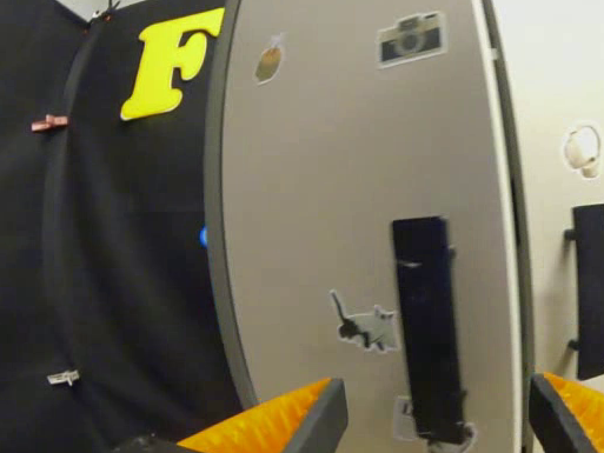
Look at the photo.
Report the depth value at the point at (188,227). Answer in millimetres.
818 mm
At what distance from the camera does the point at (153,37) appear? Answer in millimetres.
864 mm
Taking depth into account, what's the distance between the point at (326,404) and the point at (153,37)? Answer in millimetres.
1070 mm
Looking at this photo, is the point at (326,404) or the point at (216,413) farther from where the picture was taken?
the point at (216,413)
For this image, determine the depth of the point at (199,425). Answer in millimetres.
825 mm
